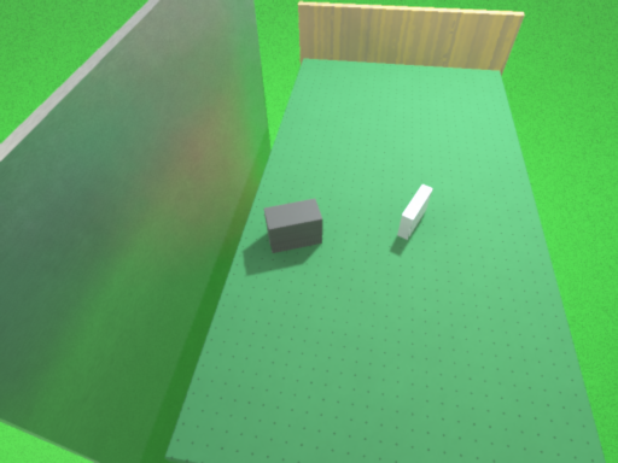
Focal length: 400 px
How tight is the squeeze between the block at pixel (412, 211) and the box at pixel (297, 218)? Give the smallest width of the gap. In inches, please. 6.3 inches.
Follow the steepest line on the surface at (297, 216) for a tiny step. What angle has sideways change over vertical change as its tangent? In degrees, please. 89°.
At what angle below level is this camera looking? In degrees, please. 50°.
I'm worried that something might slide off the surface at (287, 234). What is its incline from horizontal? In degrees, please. 90°.
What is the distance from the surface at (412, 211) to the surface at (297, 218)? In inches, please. 9.1 inches.
